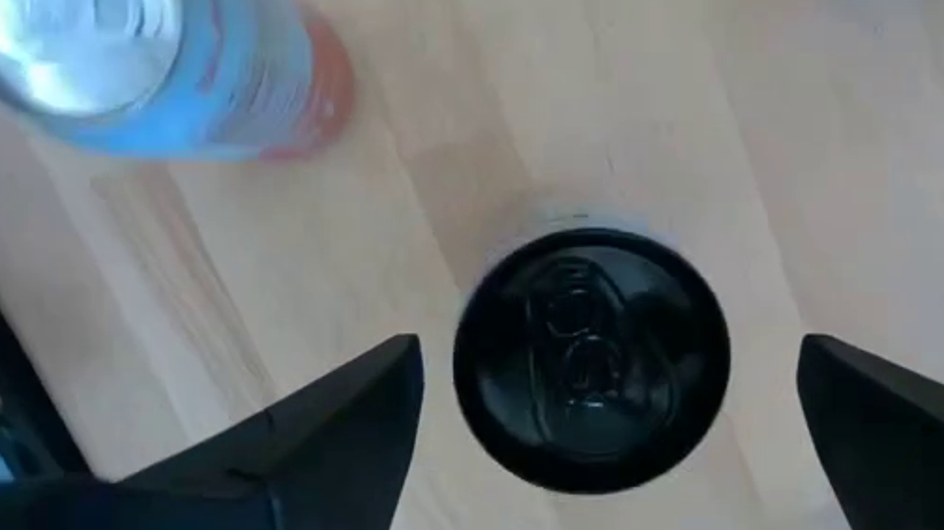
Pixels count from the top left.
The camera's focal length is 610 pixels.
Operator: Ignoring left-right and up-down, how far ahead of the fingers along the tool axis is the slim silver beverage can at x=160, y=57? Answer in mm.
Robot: Roughly 52 mm.
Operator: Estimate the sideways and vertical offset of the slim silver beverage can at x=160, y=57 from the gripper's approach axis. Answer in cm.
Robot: Left: 10.2 cm and up: 5.2 cm.
